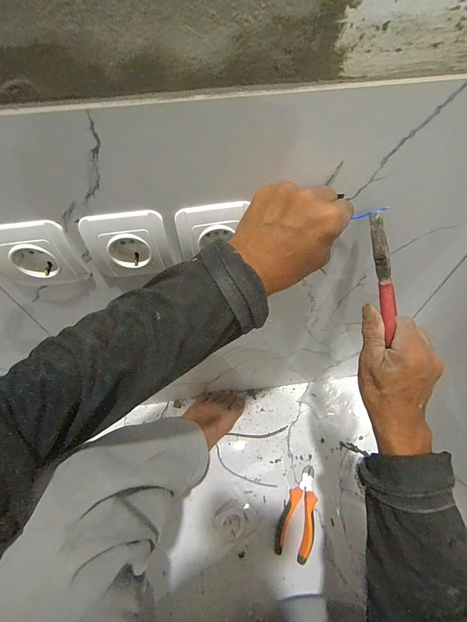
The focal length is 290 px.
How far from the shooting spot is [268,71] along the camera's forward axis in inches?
8.27

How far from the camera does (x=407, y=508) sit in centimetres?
27.4

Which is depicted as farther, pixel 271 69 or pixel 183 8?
pixel 271 69

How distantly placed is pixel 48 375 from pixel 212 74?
250 mm

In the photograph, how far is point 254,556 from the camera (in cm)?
51.5

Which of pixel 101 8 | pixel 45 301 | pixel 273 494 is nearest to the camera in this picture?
pixel 101 8

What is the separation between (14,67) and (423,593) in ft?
1.689

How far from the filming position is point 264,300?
0.827 ft

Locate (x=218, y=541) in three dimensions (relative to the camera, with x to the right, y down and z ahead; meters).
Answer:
(-0.028, 0.426, 0.530)

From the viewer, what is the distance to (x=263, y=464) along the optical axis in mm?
603

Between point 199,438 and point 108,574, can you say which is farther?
point 199,438

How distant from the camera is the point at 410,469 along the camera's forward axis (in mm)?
282

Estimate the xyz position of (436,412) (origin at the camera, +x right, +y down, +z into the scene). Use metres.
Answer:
(0.331, 0.166, 0.468)

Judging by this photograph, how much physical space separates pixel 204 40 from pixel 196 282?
0.164 metres

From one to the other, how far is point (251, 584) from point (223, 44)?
2.360ft

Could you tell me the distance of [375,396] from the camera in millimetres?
306

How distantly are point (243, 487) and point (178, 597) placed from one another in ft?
0.642

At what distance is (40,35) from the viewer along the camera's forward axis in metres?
0.181

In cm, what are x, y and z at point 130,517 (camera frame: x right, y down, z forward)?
(-9.3, 18.7, 25.9)

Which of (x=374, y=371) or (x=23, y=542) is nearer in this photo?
(x=23, y=542)

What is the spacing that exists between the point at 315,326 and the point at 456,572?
315mm

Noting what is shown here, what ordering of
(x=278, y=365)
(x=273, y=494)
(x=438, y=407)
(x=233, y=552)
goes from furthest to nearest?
(x=278, y=365) → (x=273, y=494) → (x=233, y=552) → (x=438, y=407)

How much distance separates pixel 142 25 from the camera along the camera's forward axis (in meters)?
0.183
